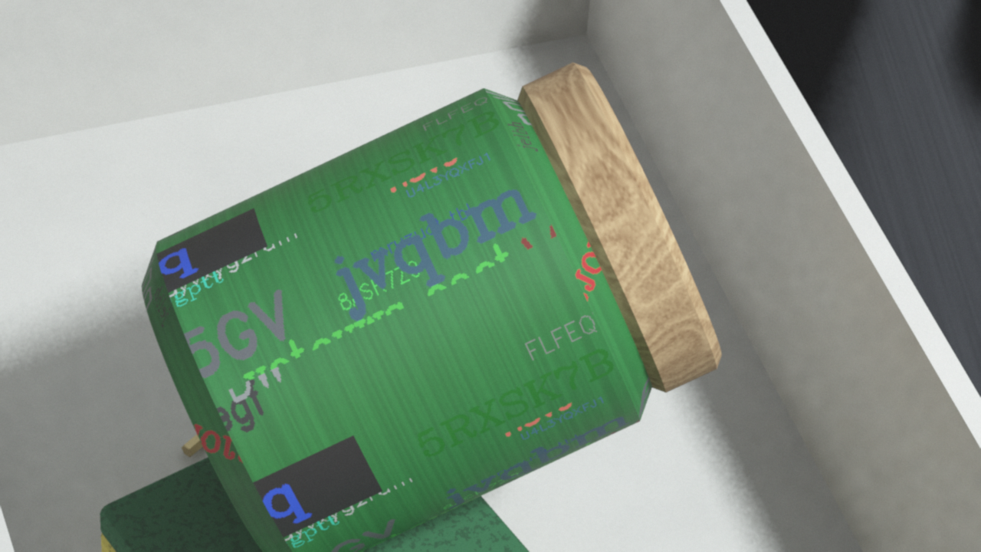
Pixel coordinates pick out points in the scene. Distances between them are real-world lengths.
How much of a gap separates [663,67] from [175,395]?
14.4 cm

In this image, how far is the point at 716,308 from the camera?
754 millimetres

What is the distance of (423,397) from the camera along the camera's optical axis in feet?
1.95

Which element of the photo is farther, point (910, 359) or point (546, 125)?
point (910, 359)

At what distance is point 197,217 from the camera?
76.6 cm

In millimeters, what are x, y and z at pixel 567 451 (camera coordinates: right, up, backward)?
(15, -34, -621)

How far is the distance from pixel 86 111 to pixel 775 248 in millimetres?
178

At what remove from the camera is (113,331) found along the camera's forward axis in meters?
0.74

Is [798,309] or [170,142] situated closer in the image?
[798,309]

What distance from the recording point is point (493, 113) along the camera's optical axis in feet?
2.00

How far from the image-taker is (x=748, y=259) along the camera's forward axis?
738mm

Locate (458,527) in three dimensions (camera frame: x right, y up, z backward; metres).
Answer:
(-0.007, -0.052, -0.655)

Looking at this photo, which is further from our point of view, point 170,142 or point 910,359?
point 170,142

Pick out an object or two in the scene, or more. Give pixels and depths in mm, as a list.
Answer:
- jar (427, 316): 593 mm

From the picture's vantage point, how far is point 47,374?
2.388ft

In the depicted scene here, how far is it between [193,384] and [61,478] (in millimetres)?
120

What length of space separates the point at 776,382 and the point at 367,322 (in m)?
0.17

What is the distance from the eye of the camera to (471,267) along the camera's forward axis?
593 mm
